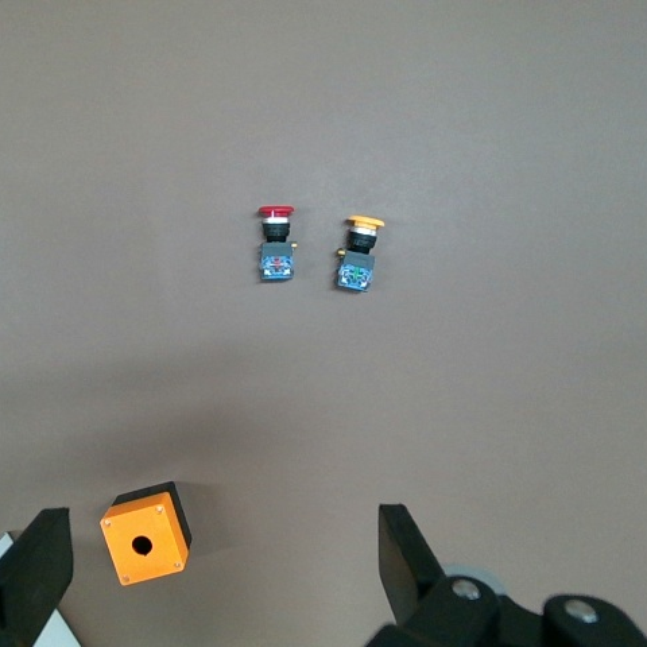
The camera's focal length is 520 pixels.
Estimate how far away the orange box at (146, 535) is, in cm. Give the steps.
True span ≈ 9.4 cm
Endpoints: (134, 492), (159, 576)
Span in pixels = √((159 - 134)² + (576 - 492)²) = 88 px
Distance from the camera = focal length · true span / span in pixels = 520 · 9.4 / 88 = 55.5 cm
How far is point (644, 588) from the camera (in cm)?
60.3
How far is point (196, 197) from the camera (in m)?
0.572
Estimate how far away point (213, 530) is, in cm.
61.1
